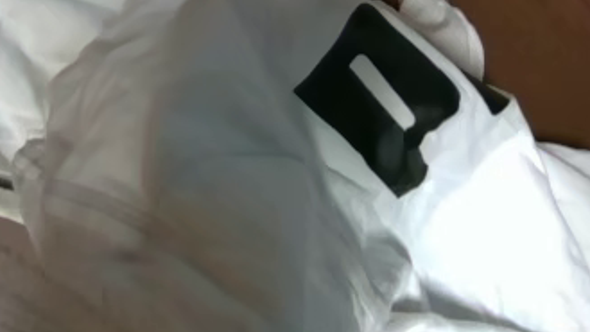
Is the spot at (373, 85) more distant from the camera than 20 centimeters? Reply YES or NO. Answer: YES
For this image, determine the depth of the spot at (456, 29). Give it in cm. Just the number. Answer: 31.7
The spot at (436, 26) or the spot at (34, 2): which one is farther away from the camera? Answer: spot at (436, 26)
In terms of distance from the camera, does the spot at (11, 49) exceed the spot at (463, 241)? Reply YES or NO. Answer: NO
